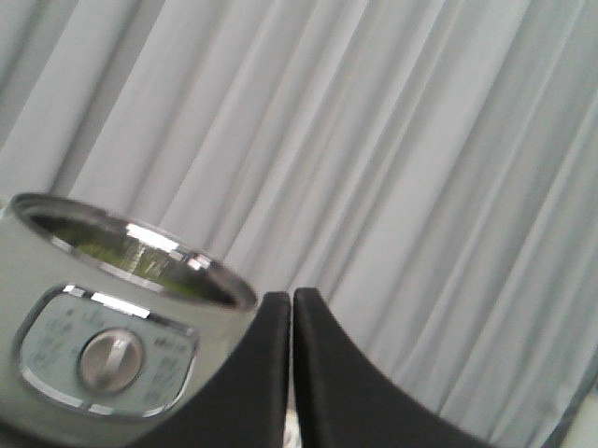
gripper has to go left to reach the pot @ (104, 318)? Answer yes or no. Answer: yes
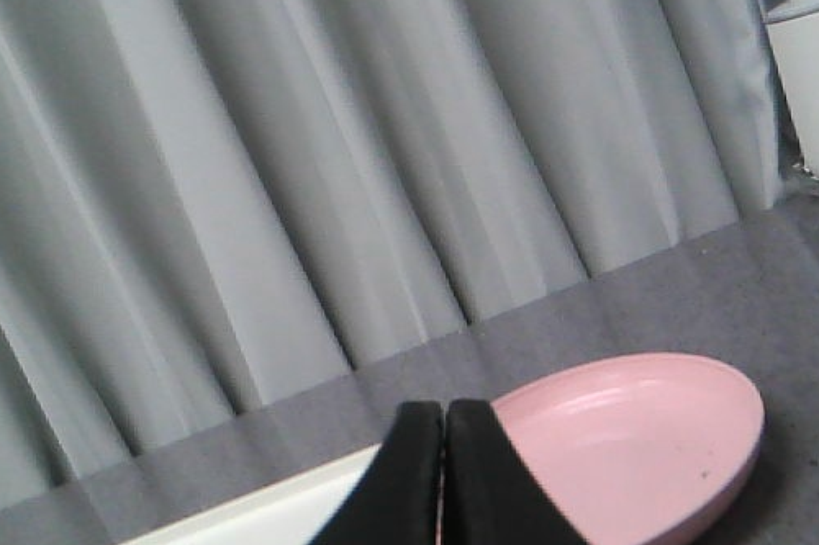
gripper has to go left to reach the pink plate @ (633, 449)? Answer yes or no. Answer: no
